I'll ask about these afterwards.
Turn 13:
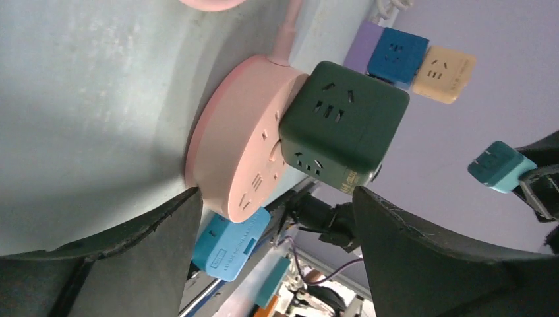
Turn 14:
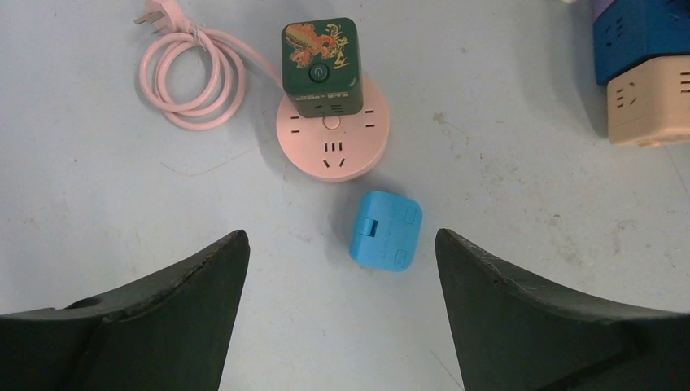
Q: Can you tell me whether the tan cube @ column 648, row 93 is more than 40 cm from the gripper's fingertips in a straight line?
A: No
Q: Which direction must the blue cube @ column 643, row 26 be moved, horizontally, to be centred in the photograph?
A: Left
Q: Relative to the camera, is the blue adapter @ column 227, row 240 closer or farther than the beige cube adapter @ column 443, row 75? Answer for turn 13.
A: Closer
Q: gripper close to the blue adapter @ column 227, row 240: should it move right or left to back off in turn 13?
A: Right
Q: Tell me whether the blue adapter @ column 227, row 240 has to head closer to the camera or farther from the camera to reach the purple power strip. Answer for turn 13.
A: Farther
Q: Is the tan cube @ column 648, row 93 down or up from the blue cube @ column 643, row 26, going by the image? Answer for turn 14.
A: Down
